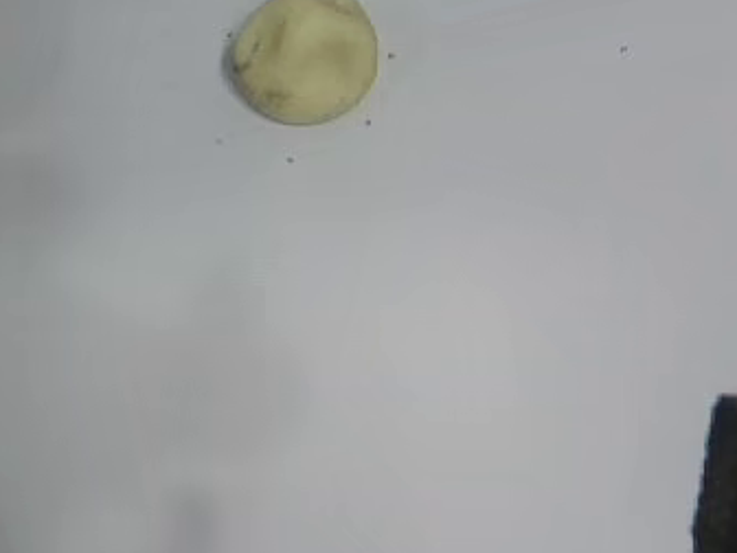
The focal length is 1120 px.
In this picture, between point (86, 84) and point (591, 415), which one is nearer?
point (591, 415)

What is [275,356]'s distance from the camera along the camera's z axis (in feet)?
1.450

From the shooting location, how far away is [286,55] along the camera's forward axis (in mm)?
466

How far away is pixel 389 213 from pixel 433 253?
0.084ft

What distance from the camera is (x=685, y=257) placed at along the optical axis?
1.478 ft

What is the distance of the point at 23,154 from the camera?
0.490m

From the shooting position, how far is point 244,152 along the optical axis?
1.588ft

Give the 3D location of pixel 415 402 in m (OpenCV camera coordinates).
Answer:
(0.017, 0.047, 0.430)

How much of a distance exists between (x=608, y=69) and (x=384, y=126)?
10.1 centimetres

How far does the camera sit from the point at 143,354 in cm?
44.6

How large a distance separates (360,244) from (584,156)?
0.101 metres

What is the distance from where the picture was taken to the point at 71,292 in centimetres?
45.9

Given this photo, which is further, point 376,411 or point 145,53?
point 145,53

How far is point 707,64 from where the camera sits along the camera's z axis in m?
0.489

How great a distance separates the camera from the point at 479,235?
459 mm

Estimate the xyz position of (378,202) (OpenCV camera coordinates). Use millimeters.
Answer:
(4, -31, 469)

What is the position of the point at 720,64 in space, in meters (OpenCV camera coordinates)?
(0.151, -0.091, 0.488)

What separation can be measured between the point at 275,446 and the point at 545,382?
0.340 feet

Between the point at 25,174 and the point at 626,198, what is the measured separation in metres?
0.256

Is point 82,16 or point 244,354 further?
point 82,16

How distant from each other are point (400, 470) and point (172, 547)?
0.087 metres
